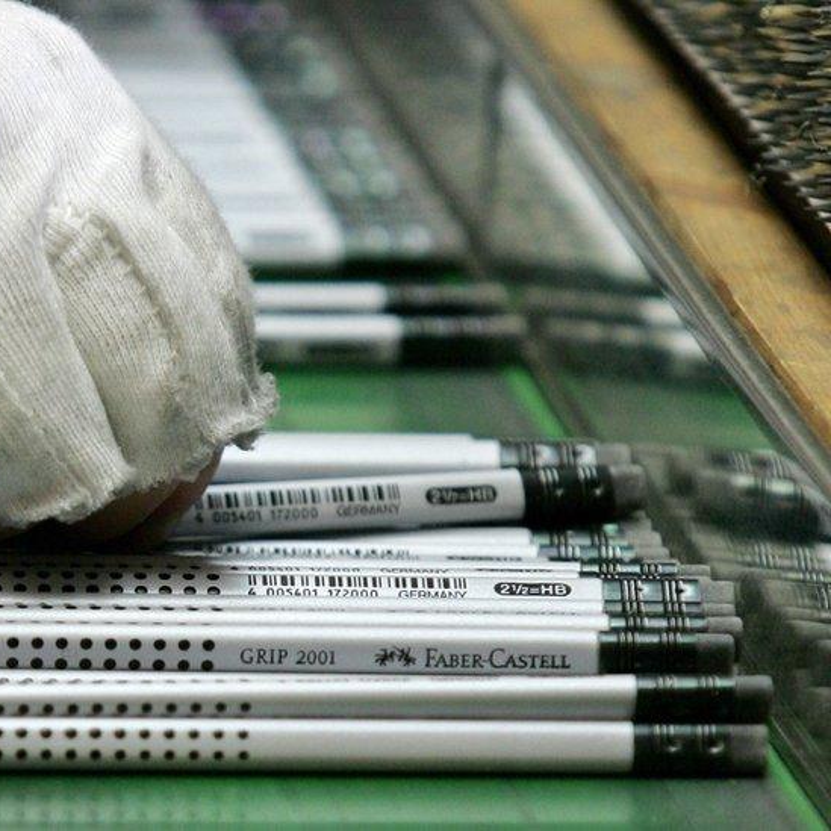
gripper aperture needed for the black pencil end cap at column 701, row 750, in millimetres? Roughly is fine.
7 mm.
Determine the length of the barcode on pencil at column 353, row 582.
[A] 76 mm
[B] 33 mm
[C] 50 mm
[B]
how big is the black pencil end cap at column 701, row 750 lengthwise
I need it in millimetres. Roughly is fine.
19 mm.
